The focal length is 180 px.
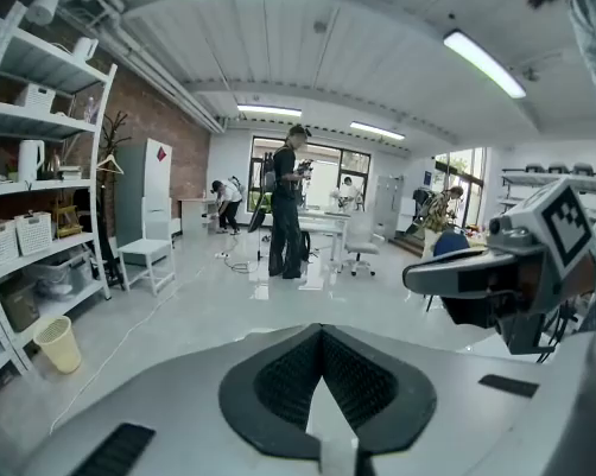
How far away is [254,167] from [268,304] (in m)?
4.09

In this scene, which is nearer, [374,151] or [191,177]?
[191,177]

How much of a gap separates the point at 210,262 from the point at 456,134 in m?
5.35

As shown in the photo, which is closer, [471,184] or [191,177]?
[191,177]

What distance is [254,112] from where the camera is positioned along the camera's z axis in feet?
12.38

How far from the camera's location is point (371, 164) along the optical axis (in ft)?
15.20

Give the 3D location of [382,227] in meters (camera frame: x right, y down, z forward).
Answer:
(2.393, -0.310, 4.715)

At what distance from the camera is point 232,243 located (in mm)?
3357

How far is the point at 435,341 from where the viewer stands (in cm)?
109.1

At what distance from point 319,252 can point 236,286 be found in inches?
72.76

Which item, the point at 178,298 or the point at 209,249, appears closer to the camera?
the point at 178,298

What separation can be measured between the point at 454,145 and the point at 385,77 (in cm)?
251.0

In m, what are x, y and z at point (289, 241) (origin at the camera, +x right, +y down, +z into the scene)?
(-0.099, 0.039, 1.976)

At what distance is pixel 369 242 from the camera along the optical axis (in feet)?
8.61

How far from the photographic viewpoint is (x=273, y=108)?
287.1 centimetres

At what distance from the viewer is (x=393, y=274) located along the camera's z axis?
2.49 meters

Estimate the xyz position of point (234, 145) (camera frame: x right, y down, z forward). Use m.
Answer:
(-1.764, -2.511, 4.506)

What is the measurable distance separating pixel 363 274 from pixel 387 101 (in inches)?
119.95

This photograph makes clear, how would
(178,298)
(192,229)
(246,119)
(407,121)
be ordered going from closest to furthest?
(178,298), (407,121), (192,229), (246,119)

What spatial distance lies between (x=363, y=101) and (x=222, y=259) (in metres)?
3.61

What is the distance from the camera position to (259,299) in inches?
65.20

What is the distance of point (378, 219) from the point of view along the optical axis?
4.87 m

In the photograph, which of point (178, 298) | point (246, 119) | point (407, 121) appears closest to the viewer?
point (178, 298)
